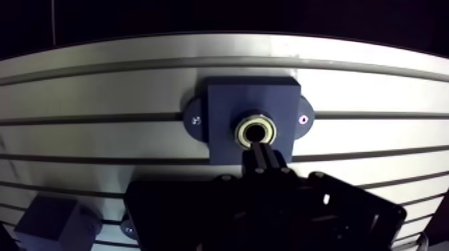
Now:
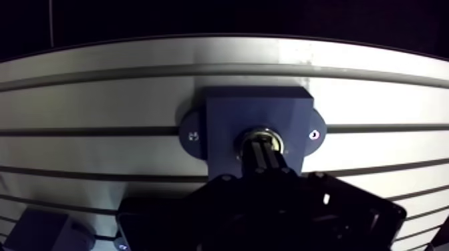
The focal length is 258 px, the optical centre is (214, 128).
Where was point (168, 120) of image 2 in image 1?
[172, 107]
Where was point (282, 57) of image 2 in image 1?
[273, 51]
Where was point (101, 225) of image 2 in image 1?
[108, 209]
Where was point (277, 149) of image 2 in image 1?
[270, 133]
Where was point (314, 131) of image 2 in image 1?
[303, 117]
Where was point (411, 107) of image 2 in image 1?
[396, 97]
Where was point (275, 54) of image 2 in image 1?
[268, 48]
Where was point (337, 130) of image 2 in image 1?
[325, 116]
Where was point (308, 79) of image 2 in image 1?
[296, 70]
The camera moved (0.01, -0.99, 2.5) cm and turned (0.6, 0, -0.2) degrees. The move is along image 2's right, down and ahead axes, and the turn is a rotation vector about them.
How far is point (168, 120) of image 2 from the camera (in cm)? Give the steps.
Match in image 1: (172, 107)
Lens distortion: small
Without the rotation = (172, 107) rotated by (-0.6, 0, 0.2) degrees = (172, 110)
Shift in y = 110 - 120 = -10 px
Pixels from centre = 110 - 128 = -18 px
Depth = (focal length * move down - pixels from centre * move ahead) / shift = (258 * (-0.99) - (-18) * 2.5) / (-10) = (-255.42 - (-45)) / (-10) = -210.42 / (-10) = 21.0 cm
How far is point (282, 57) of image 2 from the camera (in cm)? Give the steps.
Match in image 1: (273, 51)
Lens distortion: small
Without the rotation = (273, 51) rotated by (-0.6, 0, 0.2) degrees = (273, 54)
Shift in x = 273 - 282 = -9 px, too small to triangulate
Depth ≈ 17.7 cm
